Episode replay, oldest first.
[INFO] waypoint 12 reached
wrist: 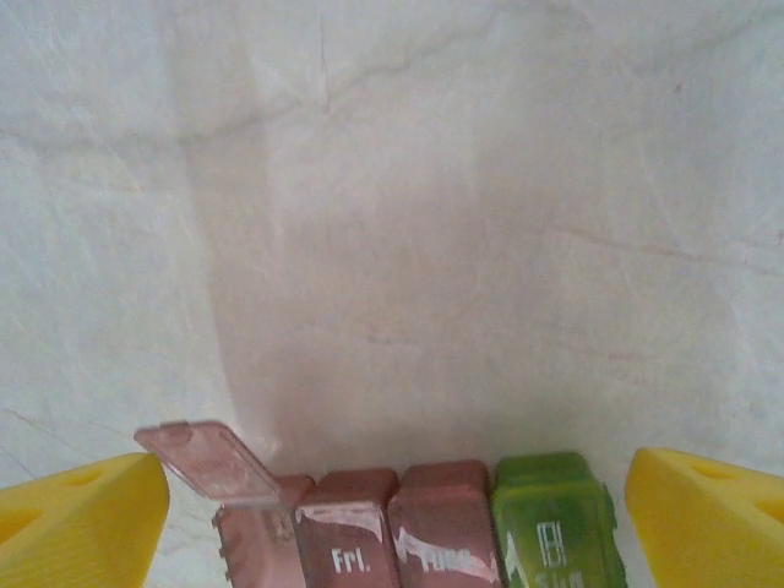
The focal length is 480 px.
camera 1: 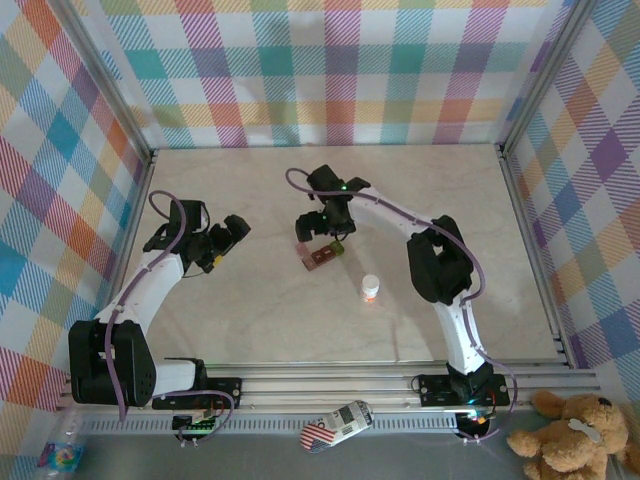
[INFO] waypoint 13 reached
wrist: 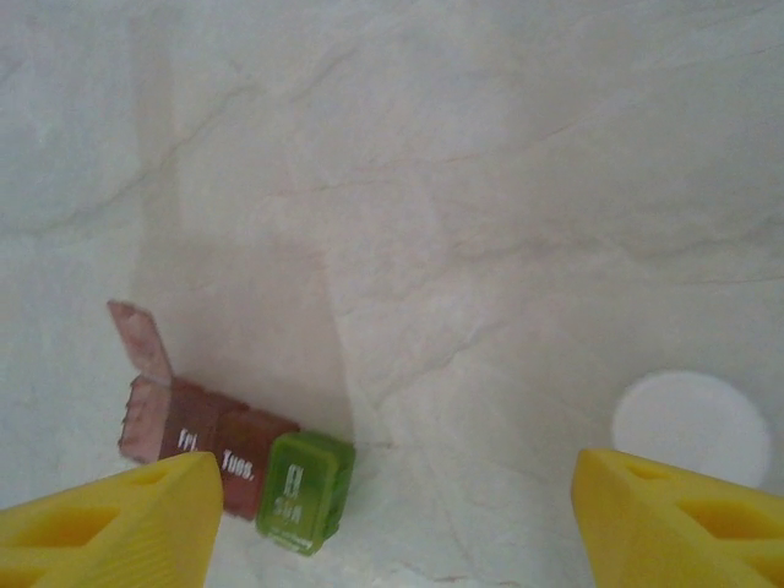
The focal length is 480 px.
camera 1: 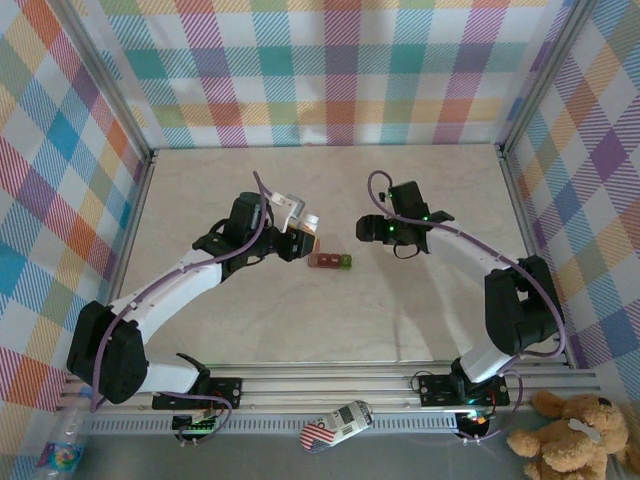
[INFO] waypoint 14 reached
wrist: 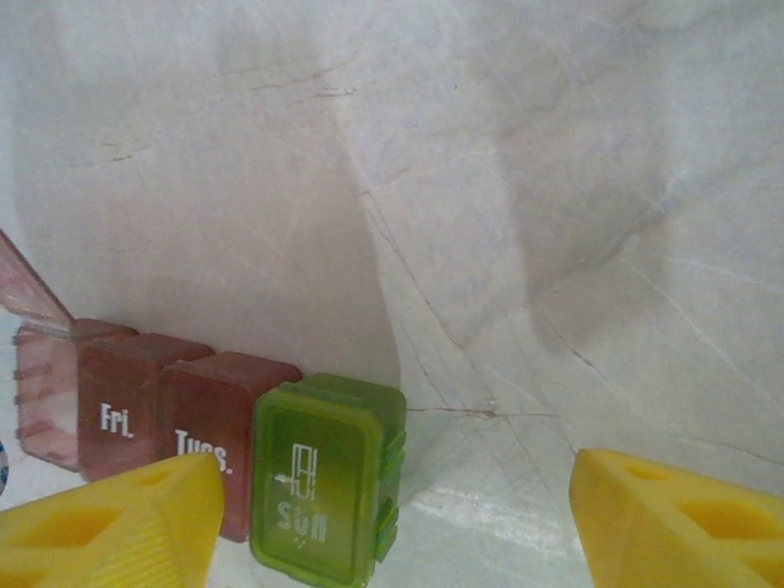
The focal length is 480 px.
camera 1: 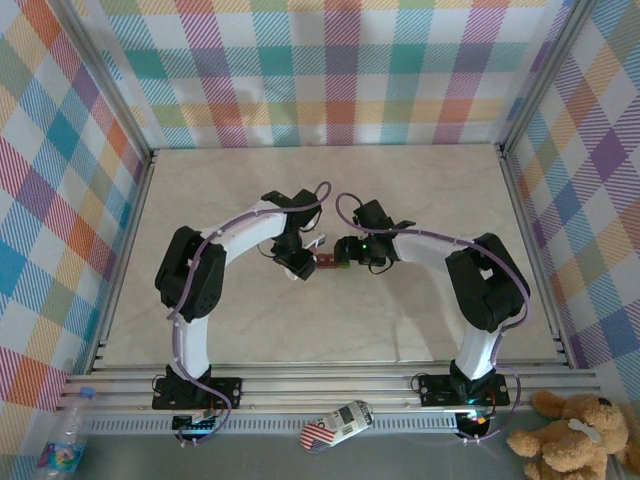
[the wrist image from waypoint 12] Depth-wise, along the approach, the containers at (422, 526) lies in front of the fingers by 1 in.
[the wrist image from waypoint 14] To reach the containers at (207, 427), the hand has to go left.
